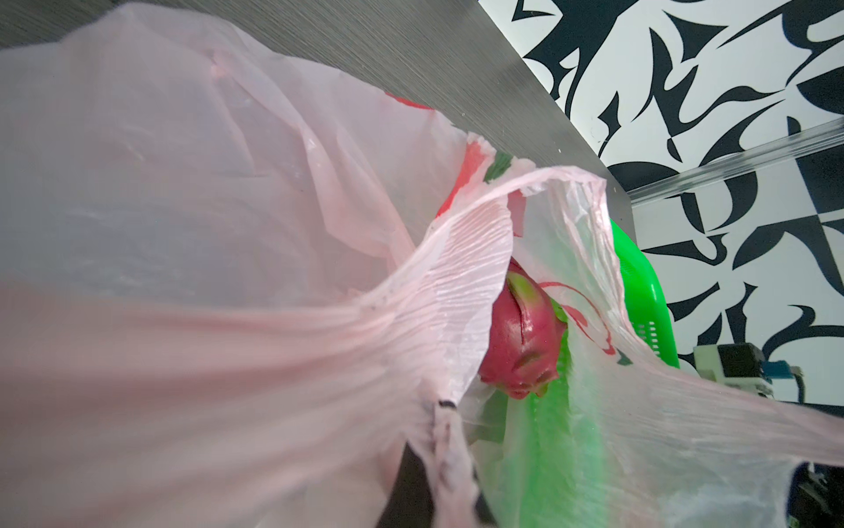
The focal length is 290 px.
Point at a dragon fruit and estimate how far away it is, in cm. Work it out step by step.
Location: (525, 332)
Endpoints: (513, 397), (537, 284)
Size in pixels = sqrt((537 - 513)**2 + (397 - 284)**2) = 116 px
Real size ~ 7.7 cm
Distance from the camera = focal length * real size / size in pixels = 290 * 7.7 / 116 = 19.2 cm
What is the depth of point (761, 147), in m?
0.667
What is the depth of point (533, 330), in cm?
18.4
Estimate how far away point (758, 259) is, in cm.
63.0
